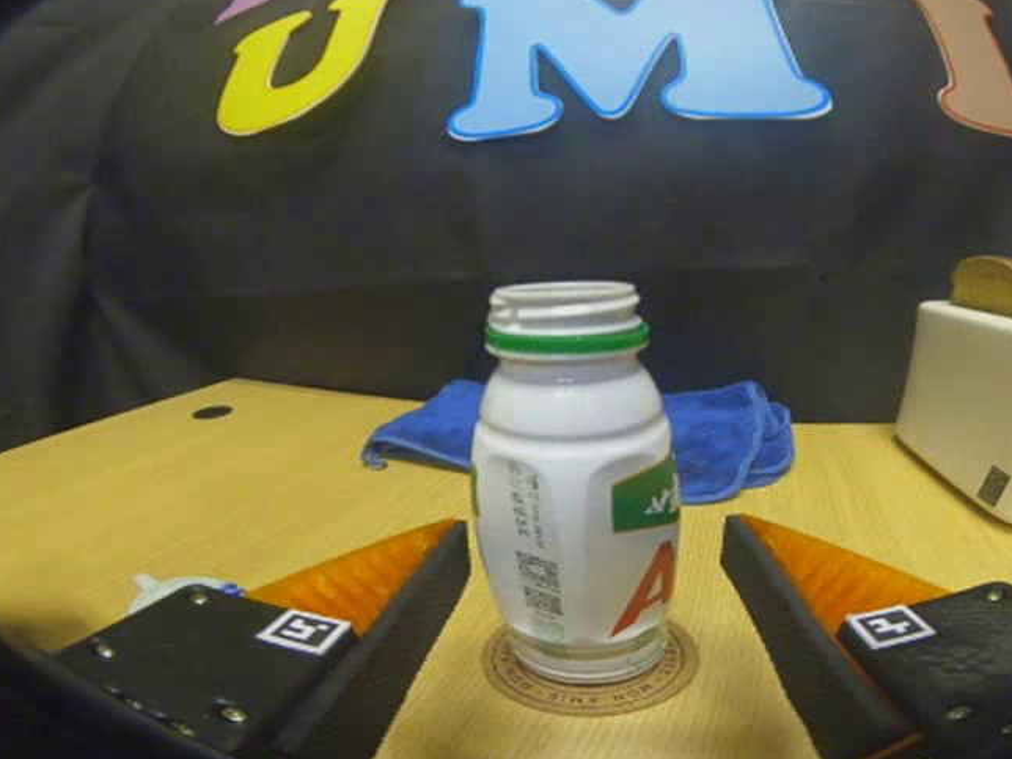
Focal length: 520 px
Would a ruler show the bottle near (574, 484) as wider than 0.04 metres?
yes

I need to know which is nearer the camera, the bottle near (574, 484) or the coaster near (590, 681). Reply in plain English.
Of the bottle near (574, 484) and the coaster near (590, 681), the shallower in depth is the bottle.

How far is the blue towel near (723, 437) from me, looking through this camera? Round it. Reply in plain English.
In camera coordinates, the blue towel near (723, 437) has a depth of 0.38 metres.

